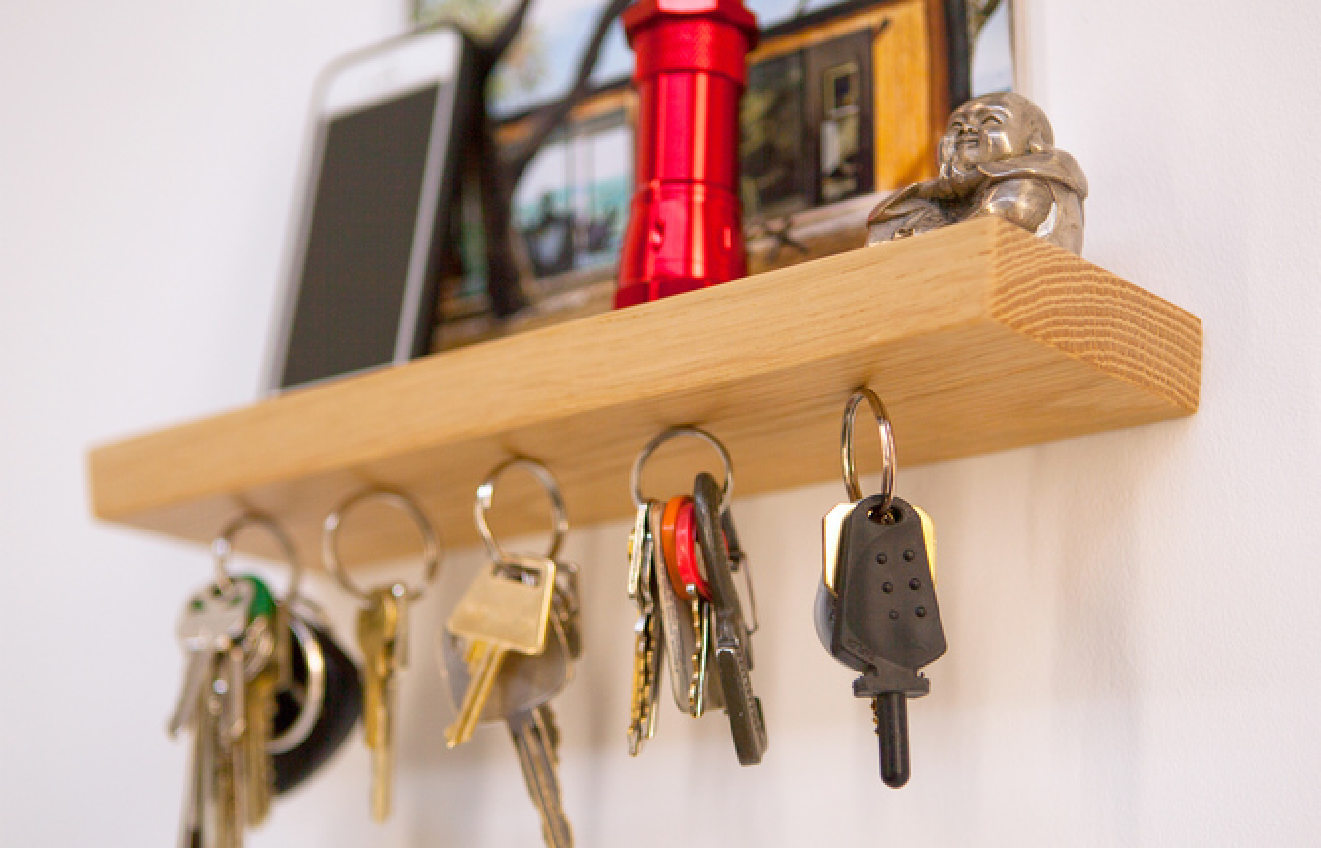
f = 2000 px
- Which is the closer of the two, the bunch of key near (880, 594) or the white smartphone?
[A] the white smartphone [B] the bunch of key
- [B]
- How wide is the white smartphone where the fingers would close on it?
[A] 1 inch [B] 2 inches
- [B]
- How long is the silver key near (679, 632)?
[A] 2 inches [B] 1 inch [C] 3 inches
- [A]
- camera to the metal key ring near (884, 446) distance pls
[A] 18 inches [B] 12 inches [C] 5 inches [D] 7 inches
- [A]
- Length of the metal buddha figurine (longest side)?
[A] 2 inches [B] 3 inches
- [A]
- Tell me the distance from the viewpoint to the silver key near (679, 632).
[A] 11 inches [B] 66 inches [C] 20 inches [D] 36 inches
- [C]
